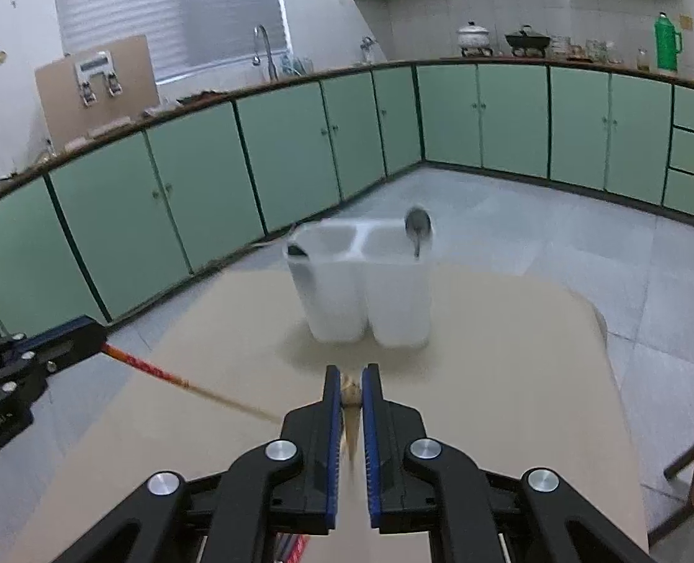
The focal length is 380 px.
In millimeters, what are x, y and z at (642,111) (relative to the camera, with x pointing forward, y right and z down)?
(1379, 1521, -873)

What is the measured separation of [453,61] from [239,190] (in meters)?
1.554

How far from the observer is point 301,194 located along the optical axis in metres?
1.929

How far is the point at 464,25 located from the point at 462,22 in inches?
0.97

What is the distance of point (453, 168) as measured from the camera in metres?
2.508

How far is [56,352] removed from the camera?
0.478ft

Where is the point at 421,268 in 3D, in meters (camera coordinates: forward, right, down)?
(0.350, 0.069, -0.012)

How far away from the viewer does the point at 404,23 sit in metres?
2.602

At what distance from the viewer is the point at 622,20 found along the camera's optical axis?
1.475 m

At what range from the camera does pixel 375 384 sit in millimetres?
109

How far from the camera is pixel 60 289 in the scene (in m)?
1.197

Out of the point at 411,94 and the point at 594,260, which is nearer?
the point at 594,260

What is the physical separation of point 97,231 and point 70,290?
0.264m

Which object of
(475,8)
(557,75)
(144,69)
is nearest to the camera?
(144,69)

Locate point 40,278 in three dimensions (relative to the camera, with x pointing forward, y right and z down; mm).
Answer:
(1121, -1186, -8)

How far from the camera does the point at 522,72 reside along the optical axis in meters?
1.772

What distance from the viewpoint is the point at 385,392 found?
1.211 ft

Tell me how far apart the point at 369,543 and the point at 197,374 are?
0.936 feet

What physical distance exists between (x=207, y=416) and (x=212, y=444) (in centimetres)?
4.1

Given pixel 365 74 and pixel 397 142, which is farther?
pixel 397 142

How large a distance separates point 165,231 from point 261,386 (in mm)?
1320

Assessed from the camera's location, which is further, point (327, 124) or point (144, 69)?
point (327, 124)

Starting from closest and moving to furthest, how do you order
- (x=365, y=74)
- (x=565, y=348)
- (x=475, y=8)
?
(x=565, y=348)
(x=365, y=74)
(x=475, y=8)
